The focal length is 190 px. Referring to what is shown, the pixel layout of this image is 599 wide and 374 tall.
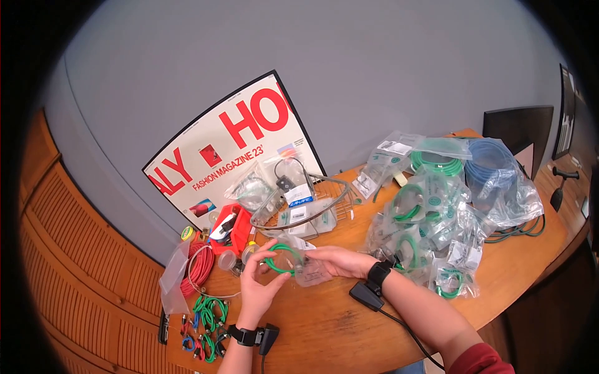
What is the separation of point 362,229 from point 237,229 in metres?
0.363

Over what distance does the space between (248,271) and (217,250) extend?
0.336 m

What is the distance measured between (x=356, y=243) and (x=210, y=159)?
1.612ft

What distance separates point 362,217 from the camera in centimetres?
49.3

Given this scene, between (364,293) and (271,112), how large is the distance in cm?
48.9

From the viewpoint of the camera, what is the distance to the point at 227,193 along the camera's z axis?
0.535 metres

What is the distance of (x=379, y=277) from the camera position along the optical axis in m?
0.325

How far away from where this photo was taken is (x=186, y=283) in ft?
1.621

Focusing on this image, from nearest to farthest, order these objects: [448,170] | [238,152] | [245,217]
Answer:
[448,170] → [238,152] → [245,217]

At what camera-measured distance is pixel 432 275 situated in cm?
29.6

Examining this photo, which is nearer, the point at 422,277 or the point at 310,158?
the point at 422,277

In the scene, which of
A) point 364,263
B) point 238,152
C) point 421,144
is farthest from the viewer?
point 238,152

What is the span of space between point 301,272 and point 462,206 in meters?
0.329

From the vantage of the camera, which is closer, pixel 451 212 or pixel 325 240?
pixel 451 212

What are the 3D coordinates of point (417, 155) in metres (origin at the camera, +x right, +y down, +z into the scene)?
(0.304, -0.151, 0.477)

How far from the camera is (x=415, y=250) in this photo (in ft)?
0.980

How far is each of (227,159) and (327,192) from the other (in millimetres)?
329

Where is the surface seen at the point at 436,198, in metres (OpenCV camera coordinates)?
(0.221, -0.017, 0.289)

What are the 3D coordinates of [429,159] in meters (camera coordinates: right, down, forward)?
(0.344, -0.143, 0.477)

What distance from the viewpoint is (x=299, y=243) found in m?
0.377

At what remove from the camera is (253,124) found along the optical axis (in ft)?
1.587

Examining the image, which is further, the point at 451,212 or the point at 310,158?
the point at 310,158

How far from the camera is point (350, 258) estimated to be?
0.359 meters
